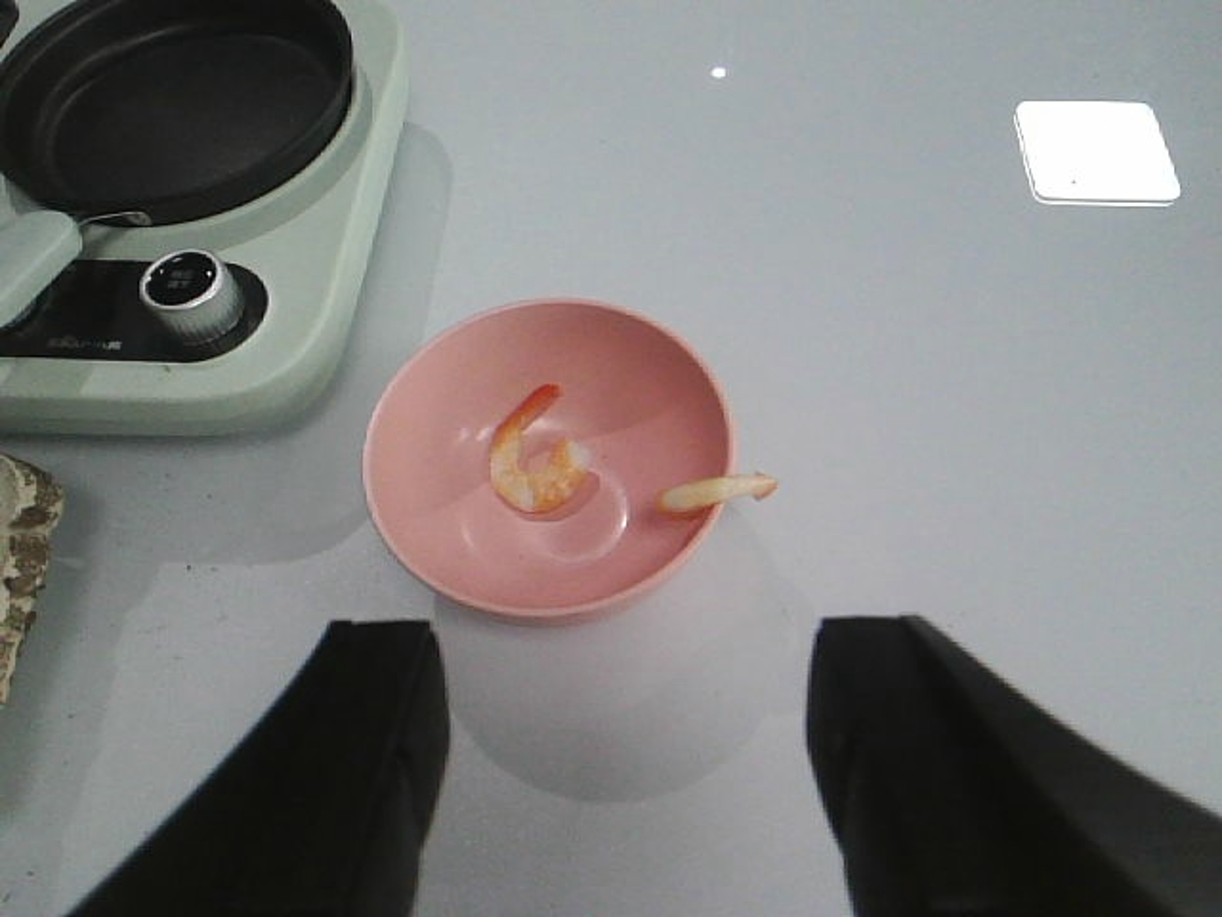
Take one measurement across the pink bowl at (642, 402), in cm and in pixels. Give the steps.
True size ≈ 12.6 cm
Edge pixels: (502, 613), (592, 303)
Size in the image = √((592 - 502)² + (613 - 303)²) = 323 px
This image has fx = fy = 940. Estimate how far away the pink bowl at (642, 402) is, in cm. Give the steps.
Depth = focal length · true size / size in the image = 940 · 12.6 / 323 = 36.7 cm
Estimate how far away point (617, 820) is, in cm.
33.0
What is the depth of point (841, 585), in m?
0.371
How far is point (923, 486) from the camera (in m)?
0.392
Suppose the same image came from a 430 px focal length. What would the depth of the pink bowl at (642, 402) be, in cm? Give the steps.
Depth = focal length · true size / size in the image = 430 · 12.6 / 323 = 16.8 cm
